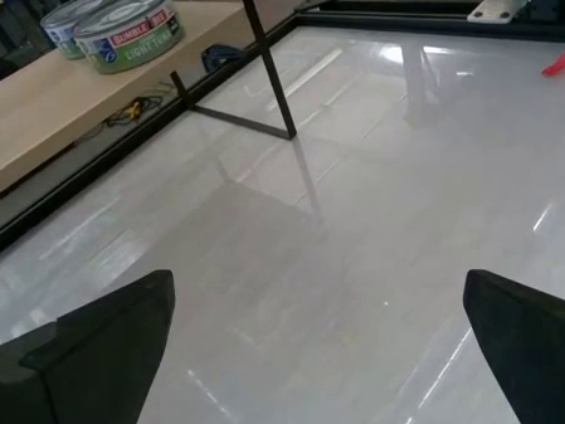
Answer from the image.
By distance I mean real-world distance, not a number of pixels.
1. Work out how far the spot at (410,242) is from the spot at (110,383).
Estimated: 27 cm.
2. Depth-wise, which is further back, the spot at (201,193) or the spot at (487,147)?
the spot at (201,193)
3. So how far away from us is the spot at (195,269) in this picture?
Somewhere near 36 cm.
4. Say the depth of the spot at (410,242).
Its depth is about 31 cm.
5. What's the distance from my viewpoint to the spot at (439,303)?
Somewhere near 27 cm.
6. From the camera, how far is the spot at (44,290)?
That's 40 cm.
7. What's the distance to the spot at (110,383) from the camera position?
I'd estimate 8 cm.
